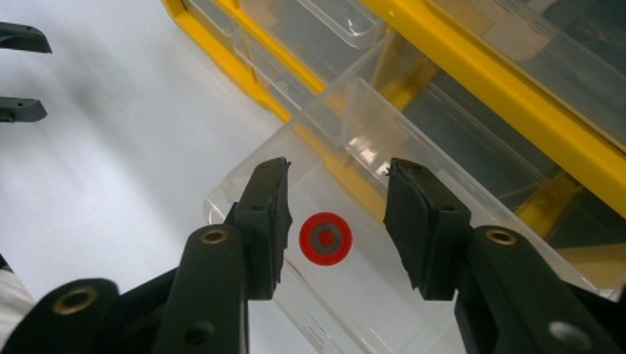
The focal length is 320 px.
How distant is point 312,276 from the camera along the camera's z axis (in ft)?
0.962

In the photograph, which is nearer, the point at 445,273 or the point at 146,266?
the point at 445,273

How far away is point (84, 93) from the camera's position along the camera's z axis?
1.111 feet

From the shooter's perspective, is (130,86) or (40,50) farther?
(130,86)

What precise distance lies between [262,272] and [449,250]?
4.6 cm

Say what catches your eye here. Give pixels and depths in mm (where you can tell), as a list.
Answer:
- clear drawer (355, 146)
- pulled-out drawer (244, 180)
- red disc (325, 239): 177 mm

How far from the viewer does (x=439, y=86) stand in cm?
21.5

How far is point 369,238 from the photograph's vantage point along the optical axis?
0.993 feet

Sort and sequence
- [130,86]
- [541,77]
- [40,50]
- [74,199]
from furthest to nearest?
[130,86], [74,199], [40,50], [541,77]

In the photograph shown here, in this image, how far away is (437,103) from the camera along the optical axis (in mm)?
220

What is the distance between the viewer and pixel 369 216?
0.307 meters

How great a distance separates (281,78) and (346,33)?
4.24 inches

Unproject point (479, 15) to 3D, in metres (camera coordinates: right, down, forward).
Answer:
(0.056, -0.055, 0.108)

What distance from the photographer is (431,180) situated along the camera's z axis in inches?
3.59

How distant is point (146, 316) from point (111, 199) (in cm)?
29.3

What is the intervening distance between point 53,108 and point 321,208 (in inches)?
11.73

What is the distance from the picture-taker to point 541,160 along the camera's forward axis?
0.664 feet

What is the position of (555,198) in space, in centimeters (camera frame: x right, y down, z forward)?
(14.5, 1.3, 19.0)
